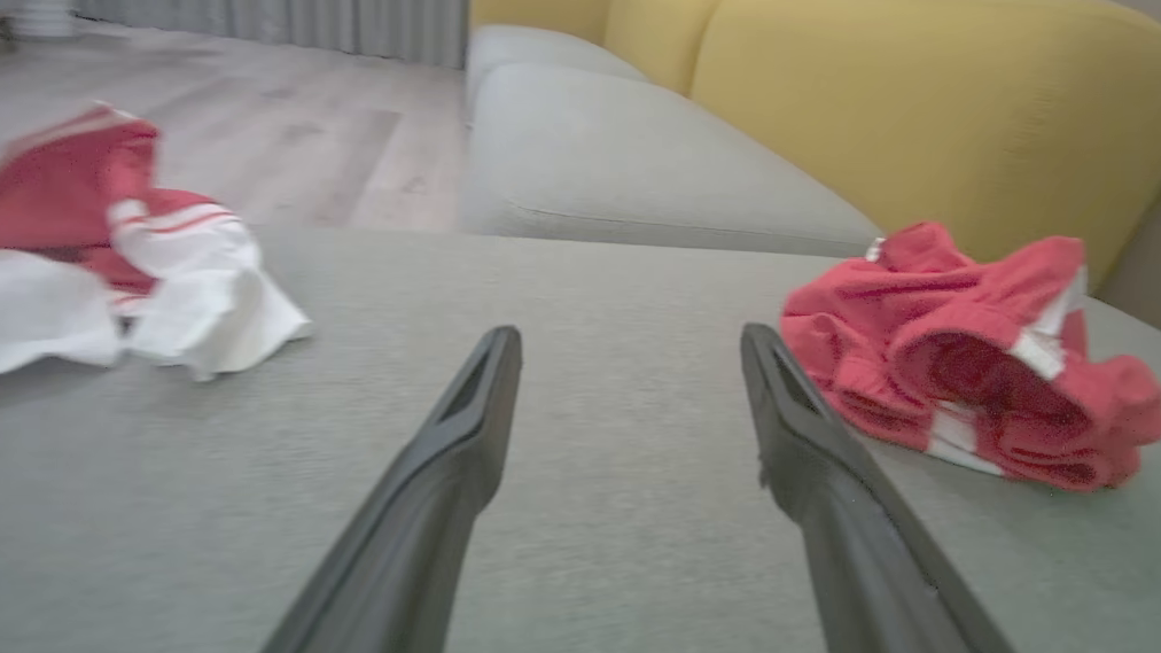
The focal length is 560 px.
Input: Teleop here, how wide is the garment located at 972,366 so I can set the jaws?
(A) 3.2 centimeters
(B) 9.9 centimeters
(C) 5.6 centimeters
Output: B
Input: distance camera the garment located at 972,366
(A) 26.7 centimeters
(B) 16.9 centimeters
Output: A
